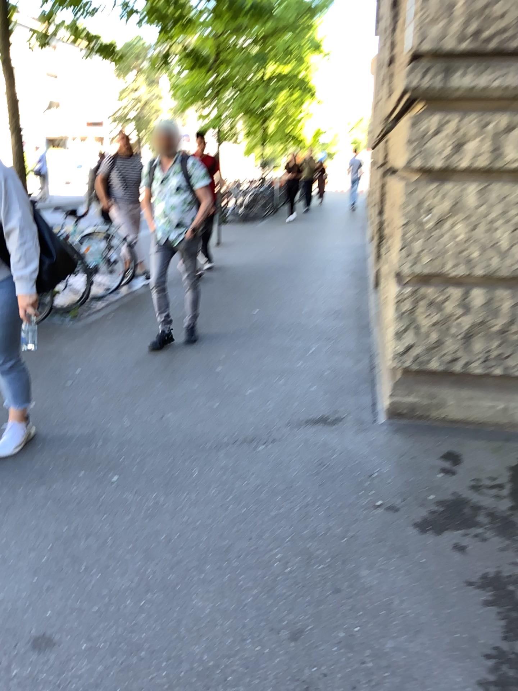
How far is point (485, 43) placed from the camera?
8.32 feet

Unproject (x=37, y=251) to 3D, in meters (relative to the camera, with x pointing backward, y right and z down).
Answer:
(-2.45, -0.95, -0.39)

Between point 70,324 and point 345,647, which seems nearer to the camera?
point 345,647

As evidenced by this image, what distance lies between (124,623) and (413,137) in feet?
7.71

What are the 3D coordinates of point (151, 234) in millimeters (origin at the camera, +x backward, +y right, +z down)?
(-4262, -809, -806)

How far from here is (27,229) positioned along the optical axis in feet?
7.74

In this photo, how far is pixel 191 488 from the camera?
247 centimetres

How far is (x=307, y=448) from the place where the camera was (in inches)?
111

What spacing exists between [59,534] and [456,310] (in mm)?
2108

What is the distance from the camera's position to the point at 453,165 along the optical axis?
273 centimetres

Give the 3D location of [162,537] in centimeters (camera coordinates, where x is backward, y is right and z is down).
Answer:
(-216, -37, 73)

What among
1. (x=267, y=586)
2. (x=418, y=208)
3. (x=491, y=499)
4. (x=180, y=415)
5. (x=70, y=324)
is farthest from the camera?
(x=70, y=324)

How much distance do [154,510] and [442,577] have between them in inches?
44.1

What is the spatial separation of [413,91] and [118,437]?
2177 mm

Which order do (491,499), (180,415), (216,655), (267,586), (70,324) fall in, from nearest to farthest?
(216,655) → (267,586) → (491,499) → (180,415) → (70,324)

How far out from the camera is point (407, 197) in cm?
280

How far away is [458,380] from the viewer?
307 centimetres

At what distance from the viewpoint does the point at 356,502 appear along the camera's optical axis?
2.38 m

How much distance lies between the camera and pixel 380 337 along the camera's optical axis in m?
3.05

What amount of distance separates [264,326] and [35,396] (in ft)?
6.72

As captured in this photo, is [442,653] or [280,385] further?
[280,385]

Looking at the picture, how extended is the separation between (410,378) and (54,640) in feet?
6.99
